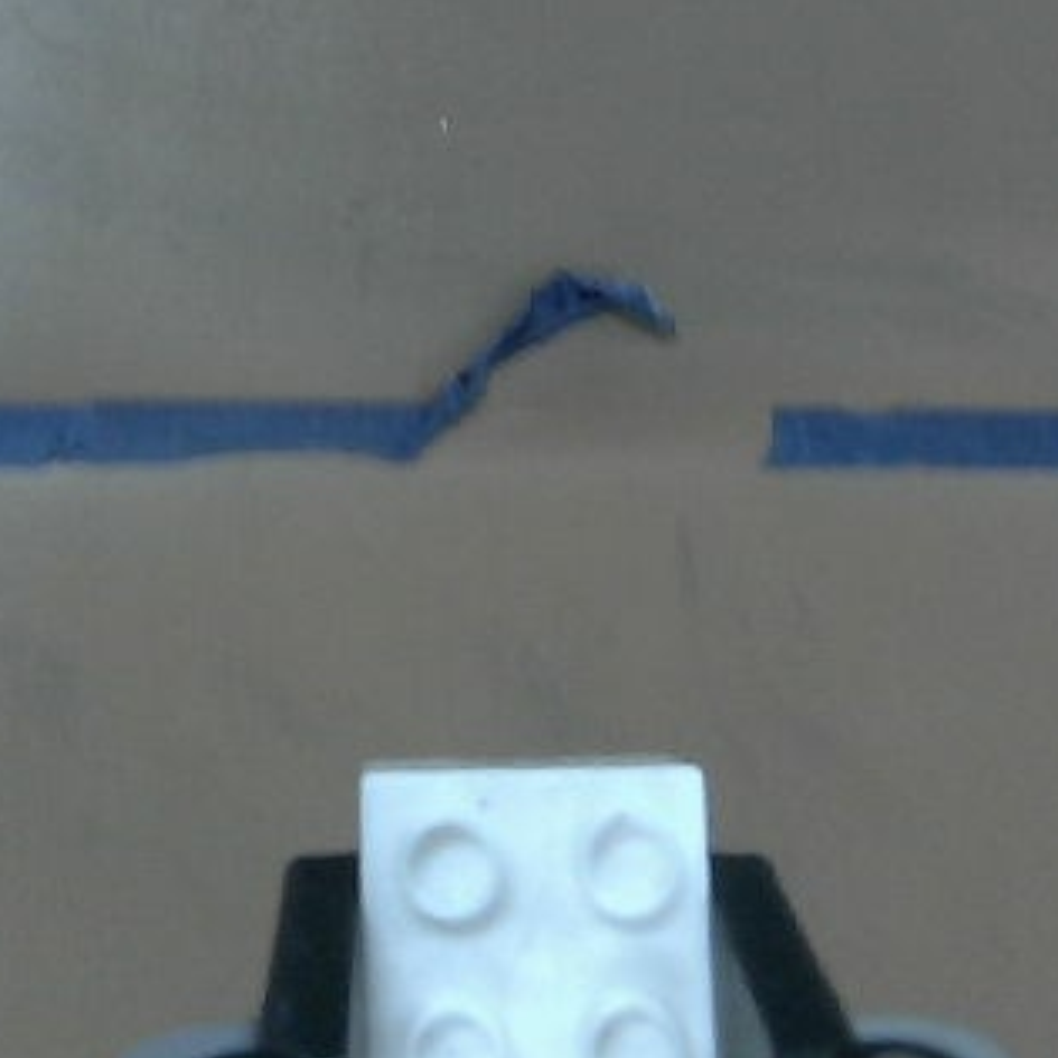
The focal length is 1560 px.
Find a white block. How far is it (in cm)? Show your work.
Pixel: (535, 898)
Edges: (361, 955), (707, 948)
Apparent size = √((707 − 361)² + (955 − 948)²) = 346 px
True size ≈ 3.1 cm
Distance = focal length × true size / apparent size = 1560 × 3.1 / 346 = 14.0 cm
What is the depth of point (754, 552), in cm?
25.0
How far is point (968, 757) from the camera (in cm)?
24.9
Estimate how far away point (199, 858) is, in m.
0.233
